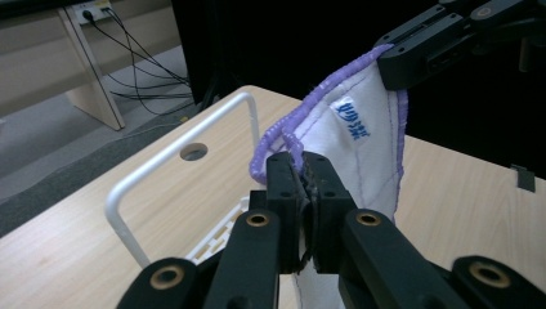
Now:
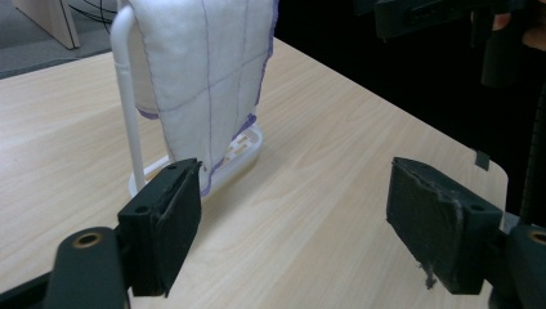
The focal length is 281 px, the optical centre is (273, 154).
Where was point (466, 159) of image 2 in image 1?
[506, 180]
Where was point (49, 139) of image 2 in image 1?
[96, 253]
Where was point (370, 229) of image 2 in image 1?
hidden
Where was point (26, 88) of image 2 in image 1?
[76, 206]
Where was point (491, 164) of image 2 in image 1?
[537, 181]
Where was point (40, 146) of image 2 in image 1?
[90, 261]
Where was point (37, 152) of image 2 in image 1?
[88, 268]
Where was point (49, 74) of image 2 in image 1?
[92, 187]
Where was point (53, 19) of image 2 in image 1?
[101, 109]
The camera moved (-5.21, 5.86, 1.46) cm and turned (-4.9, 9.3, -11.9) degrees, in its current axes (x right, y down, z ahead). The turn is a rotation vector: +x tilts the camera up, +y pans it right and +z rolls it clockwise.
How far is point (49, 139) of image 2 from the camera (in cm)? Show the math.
Same point in image 1: (96, 253)
Lens distortion: small
With the camera's turn undone = (96, 253) rotated by (4.9, -9.3, 11.9) degrees = (13, 191)
Disparity in y = 191 - 139 = 52 px
Pixels from centre = 191 - 154 = 37 px
Depth = (focal length * move down - pixels from centre * move ahead) / disparity = (281 * 5.86 - 37 * 1.46) / 52 = (1646.66 - 54.02) / 52 = 1592.64 / 52 = 30.6 cm
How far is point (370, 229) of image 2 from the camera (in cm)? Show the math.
Same point in image 1: hidden, so can't triangulate
Estimated depth ≈ 31.7 cm
